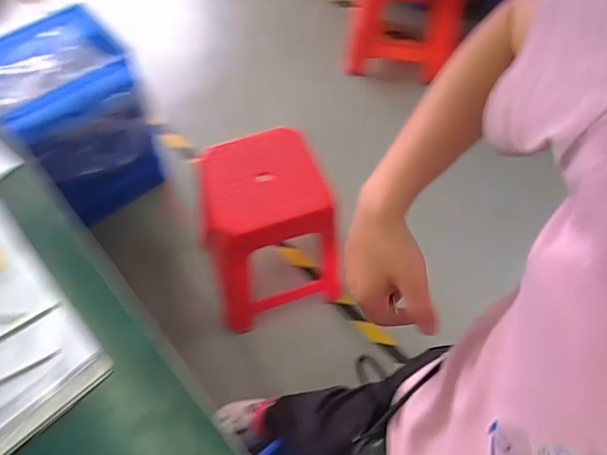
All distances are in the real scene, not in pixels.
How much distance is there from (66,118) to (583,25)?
109.5cm

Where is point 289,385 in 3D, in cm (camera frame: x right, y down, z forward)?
(-3.5, 37.7, 110.5)

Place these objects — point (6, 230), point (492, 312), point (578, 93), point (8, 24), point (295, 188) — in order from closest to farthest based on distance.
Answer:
point (578, 93) → point (492, 312) → point (6, 230) → point (295, 188) → point (8, 24)

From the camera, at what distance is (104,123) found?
1.11 m

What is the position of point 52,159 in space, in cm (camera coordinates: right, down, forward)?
(-61.9, -16.8, 109.2)

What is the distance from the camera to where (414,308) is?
376mm

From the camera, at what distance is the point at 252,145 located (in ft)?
3.41

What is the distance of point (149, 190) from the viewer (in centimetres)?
137.3

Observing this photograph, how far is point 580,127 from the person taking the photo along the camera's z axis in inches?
9.03

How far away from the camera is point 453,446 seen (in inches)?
13.81

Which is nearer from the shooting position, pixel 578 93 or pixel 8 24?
pixel 578 93

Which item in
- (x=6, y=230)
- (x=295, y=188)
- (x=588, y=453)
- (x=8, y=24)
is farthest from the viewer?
(x=8, y=24)

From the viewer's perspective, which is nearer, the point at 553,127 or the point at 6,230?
the point at 553,127

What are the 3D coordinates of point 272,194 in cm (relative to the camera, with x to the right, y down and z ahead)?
(-6.9, -7.1, 100.6)

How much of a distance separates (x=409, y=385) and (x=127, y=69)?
0.97 meters

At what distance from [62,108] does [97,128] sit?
8.9 cm

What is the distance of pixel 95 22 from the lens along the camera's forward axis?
1116 millimetres

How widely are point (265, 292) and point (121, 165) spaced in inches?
20.69

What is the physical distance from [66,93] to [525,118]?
106.3cm

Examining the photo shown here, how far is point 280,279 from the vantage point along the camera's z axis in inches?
51.69

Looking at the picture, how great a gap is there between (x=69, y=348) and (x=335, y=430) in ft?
1.13

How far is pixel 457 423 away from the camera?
1.152ft

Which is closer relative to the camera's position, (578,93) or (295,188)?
(578,93)
